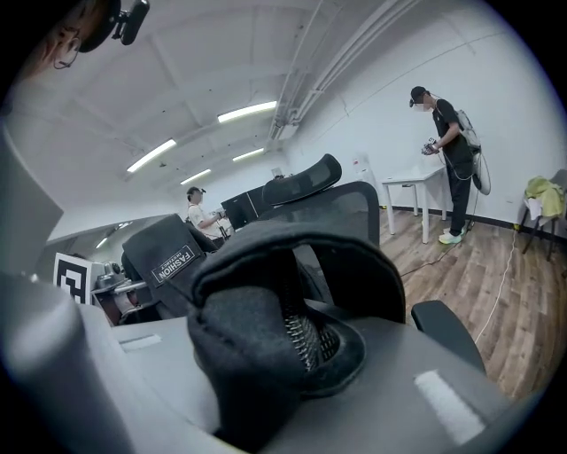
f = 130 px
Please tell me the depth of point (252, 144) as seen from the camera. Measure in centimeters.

I'd estimate 475.6 centimeters.

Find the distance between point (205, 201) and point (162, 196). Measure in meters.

They're about 2.049 meters apart.

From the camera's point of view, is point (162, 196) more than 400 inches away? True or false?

false

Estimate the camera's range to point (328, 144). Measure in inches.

Roughly 126.0 inches from the viewpoint.

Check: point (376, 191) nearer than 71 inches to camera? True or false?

false

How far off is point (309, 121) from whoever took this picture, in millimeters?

3369 millimeters or so.

